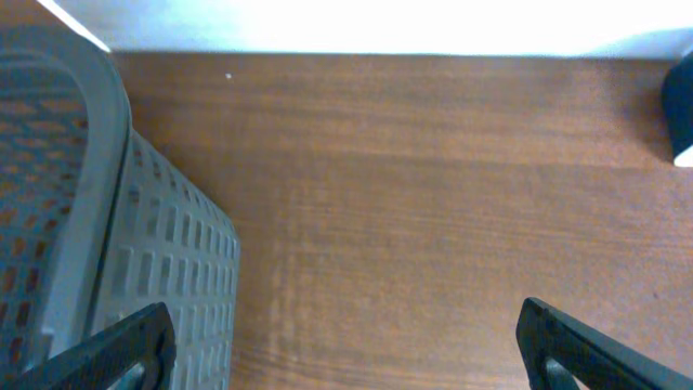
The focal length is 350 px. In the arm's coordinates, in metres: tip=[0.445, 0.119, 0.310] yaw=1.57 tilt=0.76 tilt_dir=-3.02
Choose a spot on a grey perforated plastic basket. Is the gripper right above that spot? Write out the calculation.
Grey perforated plastic basket: at (153, 244)
Spot straight below the gripper: (378, 308)
Gap right in the picture ≈ -0.141 m
Gap up in the picture ≈ 0.040 m
Picture right, in the arm's axes = (cos(yaw), sin(yaw)) = (cos(1.57), sin(1.57)) = (0.001, 1.000)
Picture up, in the arm's axes = (-sin(yaw), cos(yaw)) = (-1.000, 0.001)
Move = gap right · picture right + gap up · picture up = -0.141 · (0.001, 1.000) + 0.040 · (-1.000, 0.001) = (-0.040, -0.141) m
Target = tip + move = (0.445, 0.119) + (-0.040, -0.141) = (0.405, -0.022) m
Distance to move = √((-0.040)² + (-0.141)²) = 0.147 m
Lined up (within 0.02 m)? 0.147 ≥ 0.02, so no
